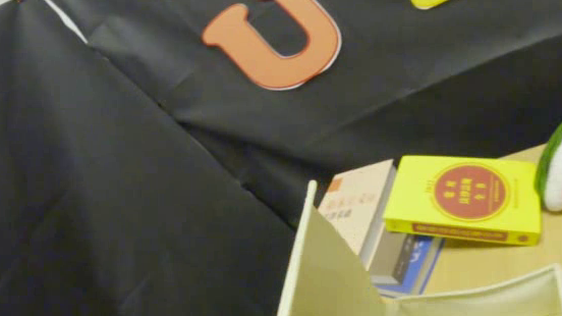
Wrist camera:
Depth comparison between the yellow book @ column 465, row 200 and the spot at column 472, row 74: which is farther?
1) the spot at column 472, row 74
2) the yellow book @ column 465, row 200
1)
depth from camera for the spot at column 476, row 75
1) 21.9 centimeters
2) 30.7 centimeters
3) 43.2 centimeters
4) 60.6 centimeters
4)
what is distance between the spot at column 476, row 75 and the yellow book @ column 465, row 200
1) 93.8 centimeters
2) 154.5 centimeters
3) 57.0 centimeters
4) 34.6 centimeters
4)
Can you measure the spot at column 522, row 227 to the spot at column 296, row 112?
1) 100.6 centimeters
2) 23.1 centimeters
3) 37.8 centimeters
4) 61.6 centimeters
4)
Ranking the spot at column 146, row 231 and the spot at column 410, row 182 by distance from the camera, which comes out farther?
1) the spot at column 146, row 231
2) the spot at column 410, row 182
1)
Which lies at a shorter distance from the camera: the spot at column 522, row 91 or the spot at column 522, row 227?
1) the spot at column 522, row 227
2) the spot at column 522, row 91
1)
Tell me the distance from the viewpoint to the spot at column 296, row 112.
1) 119.6 centimeters
2) 84.9 centimeters
2)
Quick check: how far is the spot at column 522, row 91 from the spot at column 146, row 231?
1) 56.1 centimeters
2) 100.9 centimeters
2)
